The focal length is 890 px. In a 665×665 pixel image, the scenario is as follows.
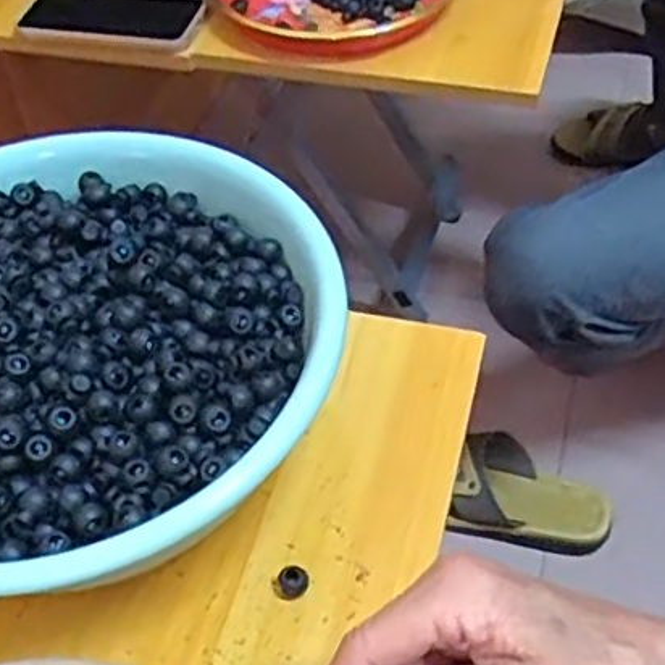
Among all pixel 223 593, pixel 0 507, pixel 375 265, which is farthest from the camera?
pixel 375 265

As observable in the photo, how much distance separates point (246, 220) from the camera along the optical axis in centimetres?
53.7

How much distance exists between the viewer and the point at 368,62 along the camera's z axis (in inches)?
30.05

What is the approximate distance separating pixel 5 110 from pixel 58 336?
67.6 cm

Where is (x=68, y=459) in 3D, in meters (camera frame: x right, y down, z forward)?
(-0.126, 0.060, 0.419)

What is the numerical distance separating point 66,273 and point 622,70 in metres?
1.446

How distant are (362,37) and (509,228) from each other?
20.4cm

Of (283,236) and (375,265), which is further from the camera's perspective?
(375,265)

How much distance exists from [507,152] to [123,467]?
1235 millimetres

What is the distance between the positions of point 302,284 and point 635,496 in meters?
0.707

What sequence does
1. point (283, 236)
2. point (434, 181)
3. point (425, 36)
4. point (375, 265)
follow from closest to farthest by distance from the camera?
1. point (283, 236)
2. point (425, 36)
3. point (375, 265)
4. point (434, 181)

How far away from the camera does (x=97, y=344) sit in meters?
0.448

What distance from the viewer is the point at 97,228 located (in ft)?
1.695

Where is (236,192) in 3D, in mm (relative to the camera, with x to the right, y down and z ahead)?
(-57, -82, 535)

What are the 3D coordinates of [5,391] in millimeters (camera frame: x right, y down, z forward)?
(-161, 29, 433)

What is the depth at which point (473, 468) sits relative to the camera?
3.310ft

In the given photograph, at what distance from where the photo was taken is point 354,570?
459 millimetres

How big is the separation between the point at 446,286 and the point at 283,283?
81.0 cm

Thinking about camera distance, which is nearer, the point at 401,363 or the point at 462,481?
the point at 401,363

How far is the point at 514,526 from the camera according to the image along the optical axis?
1011mm

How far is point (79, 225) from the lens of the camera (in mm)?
518

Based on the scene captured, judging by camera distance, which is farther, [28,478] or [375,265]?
[375,265]

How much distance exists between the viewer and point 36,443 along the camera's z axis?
418mm
